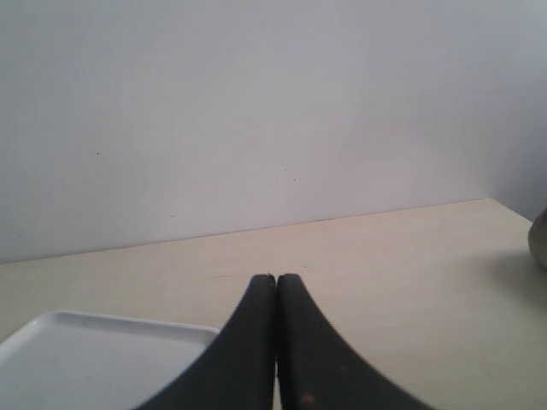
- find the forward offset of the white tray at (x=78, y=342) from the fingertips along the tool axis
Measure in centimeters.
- about 28.6 cm
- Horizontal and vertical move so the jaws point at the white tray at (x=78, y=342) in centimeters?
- 21.5 cm left and 25.2 cm down
